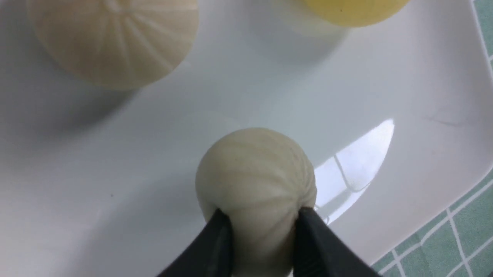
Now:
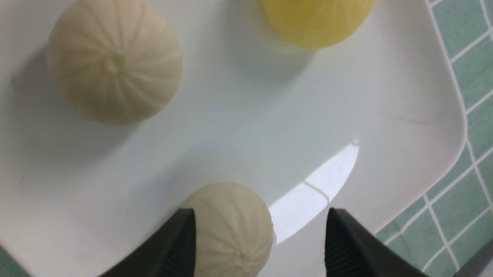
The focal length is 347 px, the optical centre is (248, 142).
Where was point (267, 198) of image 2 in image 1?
hidden
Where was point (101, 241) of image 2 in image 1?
[79, 235]
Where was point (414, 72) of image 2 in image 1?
[448, 65]
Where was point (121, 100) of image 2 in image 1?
[121, 51]
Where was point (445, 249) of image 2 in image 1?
[463, 265]
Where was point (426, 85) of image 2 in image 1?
[460, 81]
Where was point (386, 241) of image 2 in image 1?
[403, 252]
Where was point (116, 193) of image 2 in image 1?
[102, 177]
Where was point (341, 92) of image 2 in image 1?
[370, 79]
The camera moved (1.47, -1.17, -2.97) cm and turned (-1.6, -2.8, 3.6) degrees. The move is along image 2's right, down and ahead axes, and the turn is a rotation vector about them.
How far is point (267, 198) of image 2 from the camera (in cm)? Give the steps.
Match in image 1: hidden, so can't triangulate
Depth ≈ 20.3 cm
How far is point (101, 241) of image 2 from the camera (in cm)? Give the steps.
Match in image 1: (79, 235)
Lens distortion: small
Corrected for the turn = (79, 235) rotated by (1.6, 2.8, -3.6) degrees = (106, 232)
Parallax in y = 232 - 241 = -9 px, too small to triangulate
Depth ≈ 17.7 cm
